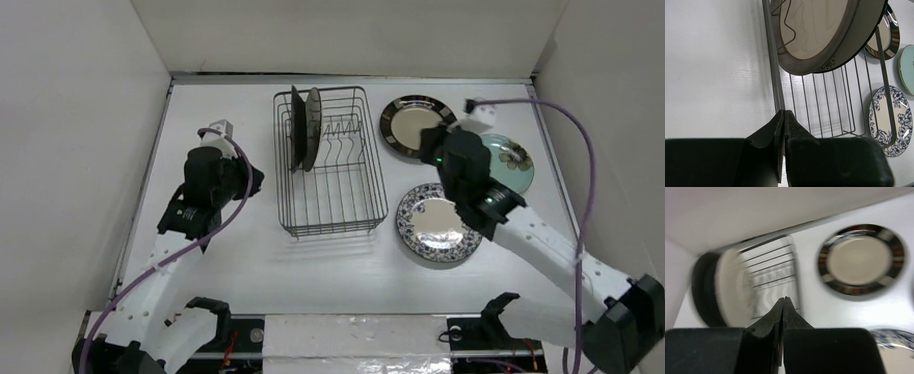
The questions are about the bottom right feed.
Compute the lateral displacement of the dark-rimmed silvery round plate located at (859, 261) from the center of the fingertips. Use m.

For the dark-rimmed silvery round plate located at (859, 261): 0.195 m to the right.

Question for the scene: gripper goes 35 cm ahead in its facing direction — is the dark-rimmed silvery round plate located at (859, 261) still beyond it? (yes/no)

No

